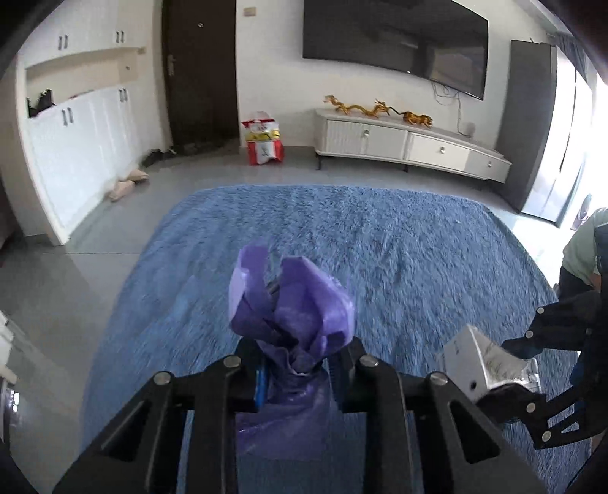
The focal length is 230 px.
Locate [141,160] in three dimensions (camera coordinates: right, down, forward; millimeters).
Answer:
(-1658, -995, 1867)

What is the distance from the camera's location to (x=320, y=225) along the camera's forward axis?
29.9 centimetres

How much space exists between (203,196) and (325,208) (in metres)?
0.201

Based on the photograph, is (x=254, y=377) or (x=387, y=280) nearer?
(x=254, y=377)

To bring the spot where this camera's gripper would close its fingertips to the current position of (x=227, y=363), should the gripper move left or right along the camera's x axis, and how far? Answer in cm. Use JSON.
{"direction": "left", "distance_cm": 2.6}

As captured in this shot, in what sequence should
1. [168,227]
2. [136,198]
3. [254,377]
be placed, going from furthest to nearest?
1. [136,198]
2. [168,227]
3. [254,377]

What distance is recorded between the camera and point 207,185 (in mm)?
1443

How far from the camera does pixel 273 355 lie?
3.21 inches

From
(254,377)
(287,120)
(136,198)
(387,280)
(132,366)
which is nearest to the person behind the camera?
(254,377)

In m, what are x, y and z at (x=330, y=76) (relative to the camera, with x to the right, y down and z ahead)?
(0.209, -1.302, 1.313)

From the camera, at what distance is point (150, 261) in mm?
250

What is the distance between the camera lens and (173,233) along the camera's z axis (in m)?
0.288

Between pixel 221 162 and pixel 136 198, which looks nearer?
pixel 136 198

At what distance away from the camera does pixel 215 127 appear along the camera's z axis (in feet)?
6.951

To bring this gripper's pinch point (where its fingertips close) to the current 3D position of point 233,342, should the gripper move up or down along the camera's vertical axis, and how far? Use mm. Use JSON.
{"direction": "down", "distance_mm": 38}

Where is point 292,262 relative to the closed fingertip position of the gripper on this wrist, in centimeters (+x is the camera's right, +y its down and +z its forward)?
(-0.3, -3.3, -4.9)

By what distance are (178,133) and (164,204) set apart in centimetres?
146.4

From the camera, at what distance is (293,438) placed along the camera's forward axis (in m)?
0.085

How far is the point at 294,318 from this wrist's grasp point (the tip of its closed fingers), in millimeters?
56

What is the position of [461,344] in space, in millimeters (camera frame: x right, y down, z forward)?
(106, 58, 120)

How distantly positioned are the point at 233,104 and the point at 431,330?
251.3 cm

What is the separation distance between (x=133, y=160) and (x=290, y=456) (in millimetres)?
2572

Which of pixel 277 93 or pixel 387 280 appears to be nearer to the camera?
pixel 387 280

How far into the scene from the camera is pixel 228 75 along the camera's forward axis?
5.669 feet

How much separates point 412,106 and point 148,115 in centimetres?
253.8

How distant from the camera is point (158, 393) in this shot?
5.5 cm

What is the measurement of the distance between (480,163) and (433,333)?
2.047 meters
